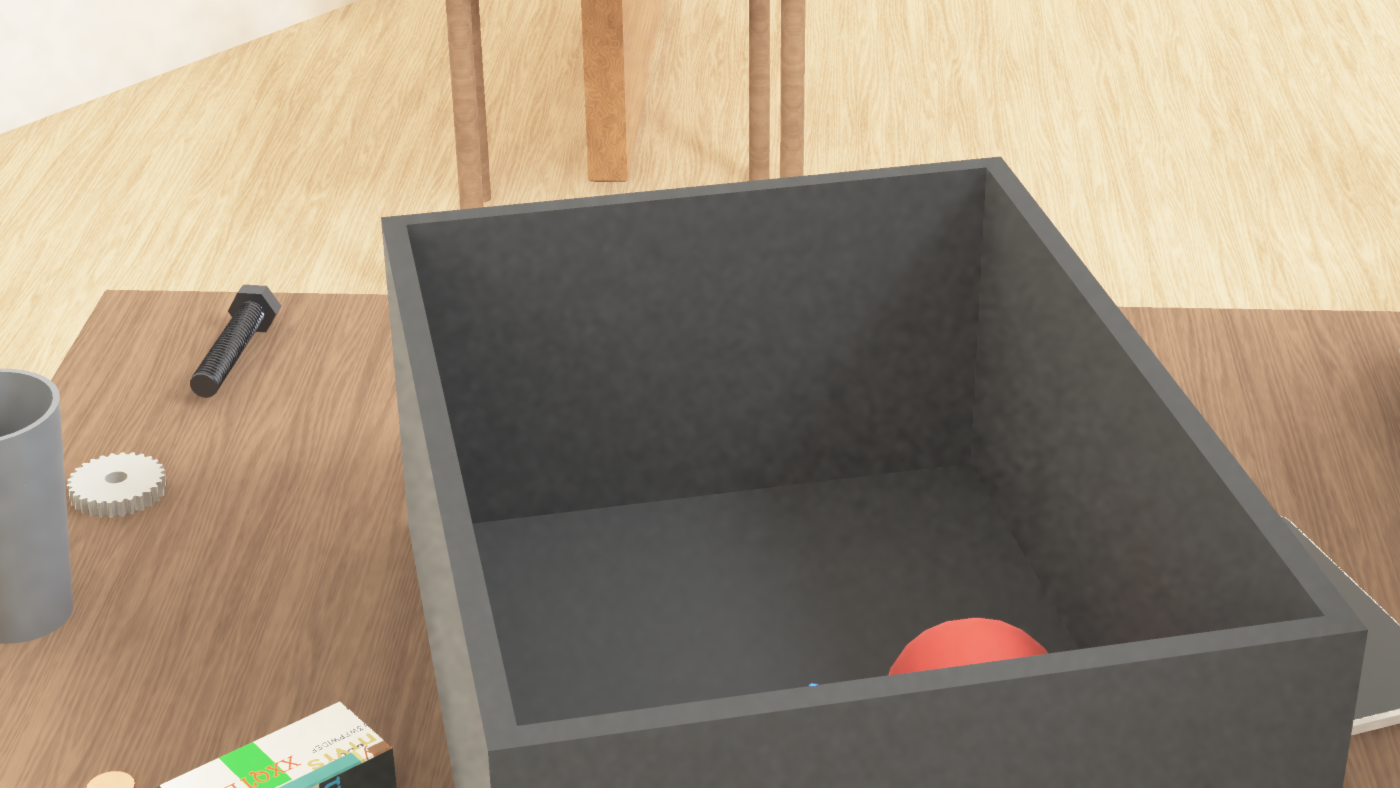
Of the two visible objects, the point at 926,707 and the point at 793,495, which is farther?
the point at 793,495

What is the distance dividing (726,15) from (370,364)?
252.4 centimetres

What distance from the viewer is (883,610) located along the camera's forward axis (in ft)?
3.576

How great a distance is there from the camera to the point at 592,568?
1123 millimetres

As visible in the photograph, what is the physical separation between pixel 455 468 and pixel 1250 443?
1.665ft

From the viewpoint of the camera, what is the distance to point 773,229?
3.647 feet

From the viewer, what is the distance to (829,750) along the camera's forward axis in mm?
768

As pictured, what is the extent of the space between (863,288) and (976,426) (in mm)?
102

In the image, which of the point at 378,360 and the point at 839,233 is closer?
the point at 839,233

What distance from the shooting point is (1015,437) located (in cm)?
112.1

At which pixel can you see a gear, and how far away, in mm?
(117,485), 1183 mm

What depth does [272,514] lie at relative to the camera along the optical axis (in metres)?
1.174

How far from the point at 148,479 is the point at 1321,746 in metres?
0.628

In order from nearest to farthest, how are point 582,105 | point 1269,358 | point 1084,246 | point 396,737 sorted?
1. point 396,737
2. point 1269,358
3. point 1084,246
4. point 582,105

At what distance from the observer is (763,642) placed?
3.508ft

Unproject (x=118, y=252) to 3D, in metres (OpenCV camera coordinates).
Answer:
(-0.758, -0.184, 3.034)

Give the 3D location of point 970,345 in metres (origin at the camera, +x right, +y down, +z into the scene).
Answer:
(0.135, -0.024, 1.166)

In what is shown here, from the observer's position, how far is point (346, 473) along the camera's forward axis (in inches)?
47.50
